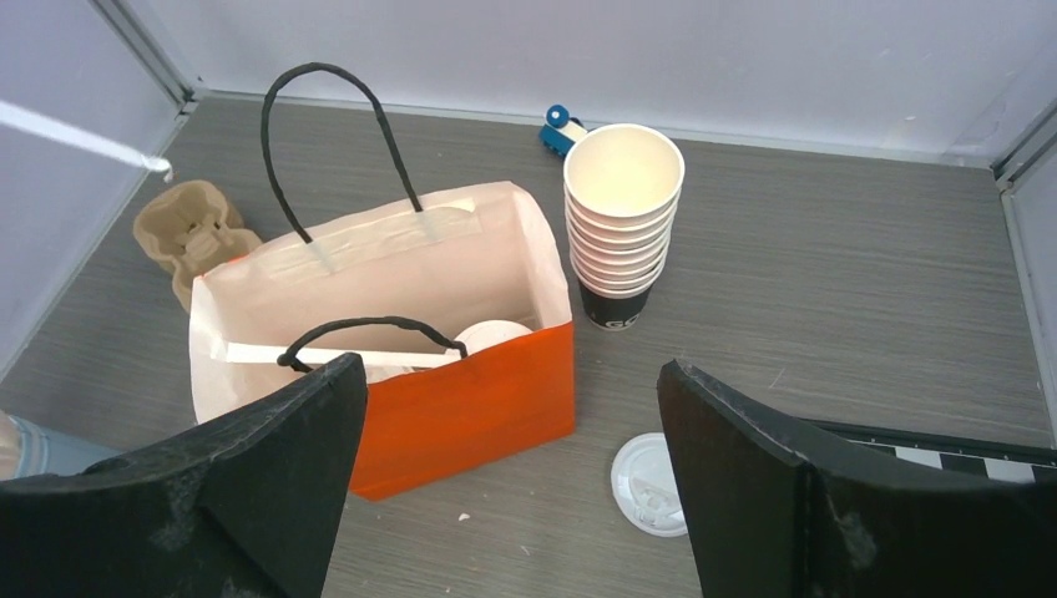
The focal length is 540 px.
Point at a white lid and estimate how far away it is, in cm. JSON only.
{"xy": [643, 479], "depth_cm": 50.0}
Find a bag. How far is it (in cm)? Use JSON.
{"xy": [441, 258], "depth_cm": 40.7}
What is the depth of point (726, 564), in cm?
10.3
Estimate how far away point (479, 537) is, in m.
0.499
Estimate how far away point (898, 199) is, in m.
0.632
